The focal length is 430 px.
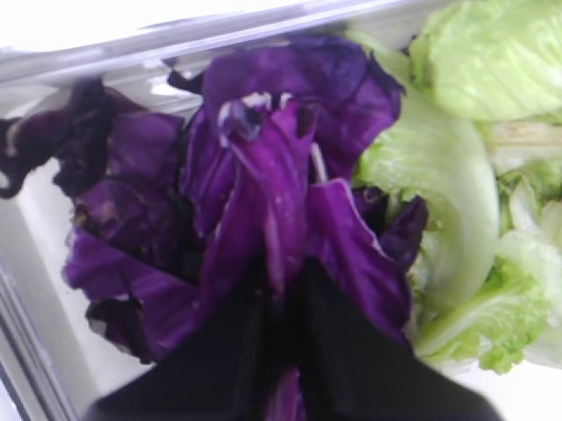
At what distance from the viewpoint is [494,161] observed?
119 millimetres

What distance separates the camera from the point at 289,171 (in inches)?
4.05

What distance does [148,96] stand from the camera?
126 mm

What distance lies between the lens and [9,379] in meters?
0.15

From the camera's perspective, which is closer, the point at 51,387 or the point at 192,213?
the point at 192,213

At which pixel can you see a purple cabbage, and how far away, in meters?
(264,175), 0.102 meters

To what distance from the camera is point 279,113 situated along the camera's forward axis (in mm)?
103

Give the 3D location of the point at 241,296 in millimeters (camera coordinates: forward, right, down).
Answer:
(93, -9, 23)

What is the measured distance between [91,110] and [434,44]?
0.08 m

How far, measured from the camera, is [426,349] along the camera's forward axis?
0.14 metres

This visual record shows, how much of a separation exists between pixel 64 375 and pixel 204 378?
0.396 ft

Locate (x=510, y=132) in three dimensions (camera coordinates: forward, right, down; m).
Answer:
(0.115, 0.061, -0.015)

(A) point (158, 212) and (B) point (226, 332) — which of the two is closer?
(B) point (226, 332)

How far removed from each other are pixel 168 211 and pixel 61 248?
0.167ft

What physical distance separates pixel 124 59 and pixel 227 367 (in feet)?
0.30

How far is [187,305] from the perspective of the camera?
12.2 cm

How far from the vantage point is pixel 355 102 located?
10.7cm
